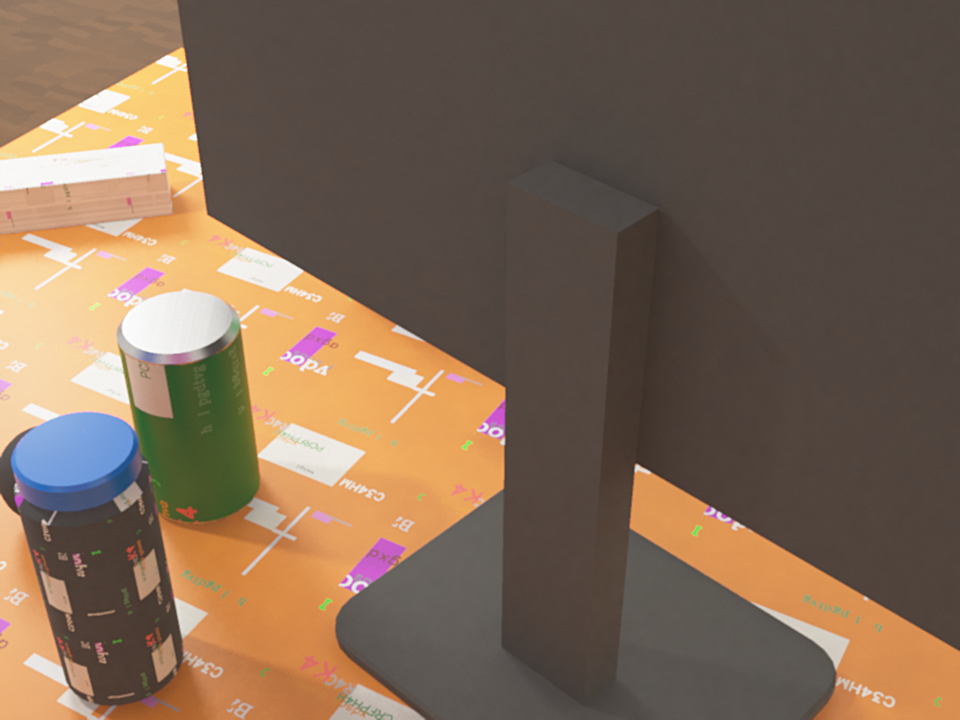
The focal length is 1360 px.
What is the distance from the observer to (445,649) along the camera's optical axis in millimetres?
691

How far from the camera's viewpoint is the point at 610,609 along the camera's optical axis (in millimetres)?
637

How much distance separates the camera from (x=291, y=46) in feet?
2.09

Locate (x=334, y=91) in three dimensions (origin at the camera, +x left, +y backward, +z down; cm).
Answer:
(6.8, -62.9, -12.5)

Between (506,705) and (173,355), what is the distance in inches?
9.72

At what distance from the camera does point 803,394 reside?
50.7cm

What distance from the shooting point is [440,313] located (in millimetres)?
647

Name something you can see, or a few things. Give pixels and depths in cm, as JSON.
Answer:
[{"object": "can", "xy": [191, 404], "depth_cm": 72.2}]

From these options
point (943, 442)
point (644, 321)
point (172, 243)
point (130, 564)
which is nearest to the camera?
point (943, 442)

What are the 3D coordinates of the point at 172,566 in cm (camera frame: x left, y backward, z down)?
(17.1, -75.2, 11.5)

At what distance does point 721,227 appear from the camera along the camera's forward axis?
49.9cm

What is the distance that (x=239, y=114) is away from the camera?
0.69 metres

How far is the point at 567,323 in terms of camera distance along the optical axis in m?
0.54

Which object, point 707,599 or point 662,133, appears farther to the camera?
point 707,599

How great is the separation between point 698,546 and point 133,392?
1.062ft

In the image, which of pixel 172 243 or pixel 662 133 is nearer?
pixel 662 133

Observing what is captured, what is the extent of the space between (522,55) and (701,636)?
325mm

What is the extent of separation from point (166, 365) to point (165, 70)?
25.09 inches
